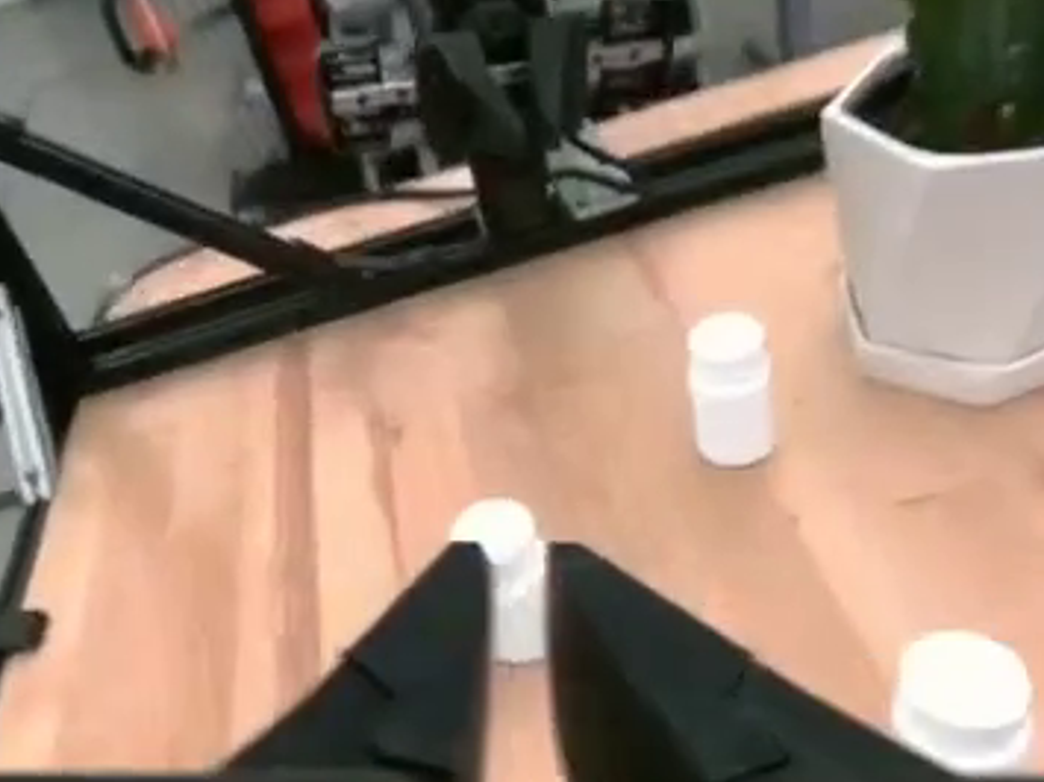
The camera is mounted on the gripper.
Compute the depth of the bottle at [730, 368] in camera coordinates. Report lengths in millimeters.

451 millimeters or so.

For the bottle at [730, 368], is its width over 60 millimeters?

no

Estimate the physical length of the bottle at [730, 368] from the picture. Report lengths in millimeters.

I'd put the bottle at [730, 368] at 78 millimeters.

